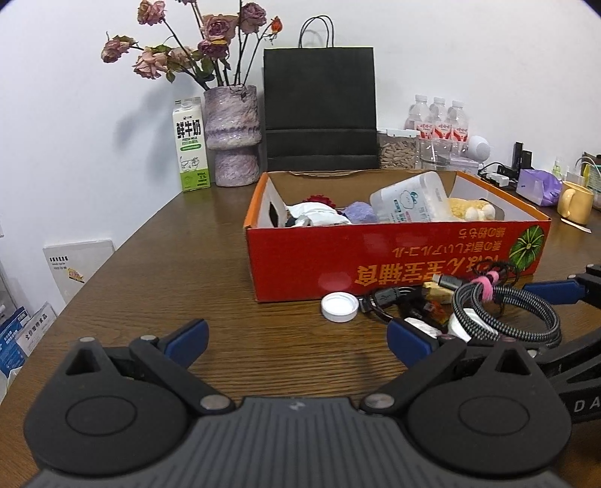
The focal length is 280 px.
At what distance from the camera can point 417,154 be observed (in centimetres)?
63.0

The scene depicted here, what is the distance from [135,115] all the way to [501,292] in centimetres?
90.6

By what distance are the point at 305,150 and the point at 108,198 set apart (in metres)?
0.66

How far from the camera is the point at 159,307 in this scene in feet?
0.82

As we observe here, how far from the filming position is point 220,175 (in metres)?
0.65

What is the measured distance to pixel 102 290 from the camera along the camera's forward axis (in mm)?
276

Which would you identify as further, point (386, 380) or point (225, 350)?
point (225, 350)

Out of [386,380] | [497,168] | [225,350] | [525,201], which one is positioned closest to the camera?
[386,380]

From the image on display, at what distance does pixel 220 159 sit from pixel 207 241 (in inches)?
12.96

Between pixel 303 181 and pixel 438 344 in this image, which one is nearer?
pixel 438 344

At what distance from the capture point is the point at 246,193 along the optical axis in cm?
59.4

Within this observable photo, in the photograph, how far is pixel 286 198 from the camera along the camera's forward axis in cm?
43.6

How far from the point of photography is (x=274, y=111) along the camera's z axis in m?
0.58

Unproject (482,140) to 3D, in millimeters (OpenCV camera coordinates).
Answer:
(540, -325, 650)

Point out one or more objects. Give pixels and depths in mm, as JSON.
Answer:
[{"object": "small white cap", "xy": [339, 306], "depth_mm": 226}, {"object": "red box", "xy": [394, 259], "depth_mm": 229}, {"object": "brown table", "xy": [150, 270], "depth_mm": 313}]

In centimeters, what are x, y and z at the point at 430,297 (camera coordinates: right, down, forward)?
(11.4, 4.1, 22.2)

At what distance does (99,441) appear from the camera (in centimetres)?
3.6

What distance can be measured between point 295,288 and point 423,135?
623mm
